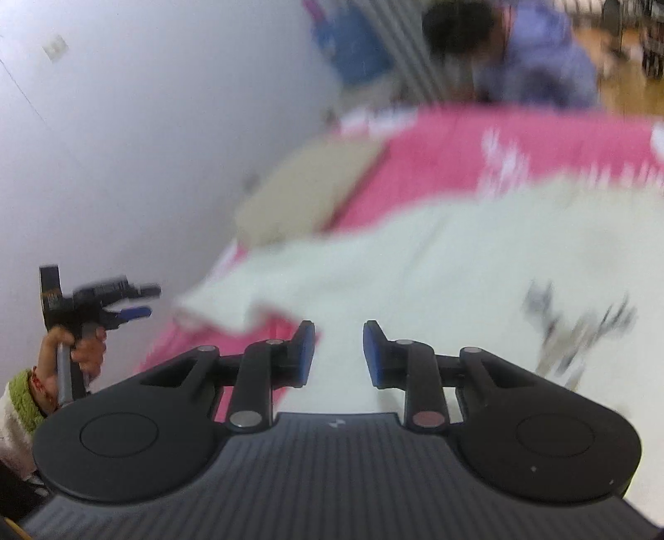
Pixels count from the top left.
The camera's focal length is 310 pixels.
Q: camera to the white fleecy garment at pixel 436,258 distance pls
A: around 32.0 centimetres
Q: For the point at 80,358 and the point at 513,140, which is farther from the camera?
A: the point at 513,140
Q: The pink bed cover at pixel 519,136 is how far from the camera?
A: around 36.5 centimetres
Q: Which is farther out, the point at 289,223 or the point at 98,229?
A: the point at 98,229
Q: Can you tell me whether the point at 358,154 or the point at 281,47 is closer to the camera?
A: the point at 358,154
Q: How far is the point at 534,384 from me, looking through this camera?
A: around 6.3 centimetres
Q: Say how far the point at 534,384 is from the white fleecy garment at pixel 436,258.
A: around 26.5 centimetres
